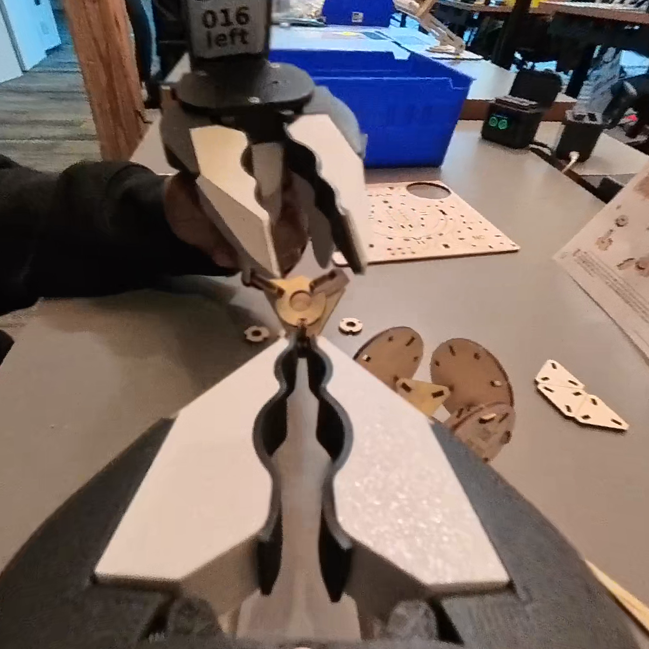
Operator: nearer the camera? point (551, 169) or point (467, 356)
Robot: point (467, 356)
Operator: i need the depth for point (266, 253)
Round it.
Robot: 17 cm
Operator: Which has the lower depth value, point (346, 305) or point (625, 402)?
Robot: point (625, 402)
Operator: How far back from the lens is point (627, 102)? Round it.
Robot: 65 cm
Operator: How far is point (627, 102) to point (467, 356)? Round it.
Robot: 62 cm
Operator: So is point (173, 36) further from the camera than 390 cm, would you say? Yes or no?
Robot: no
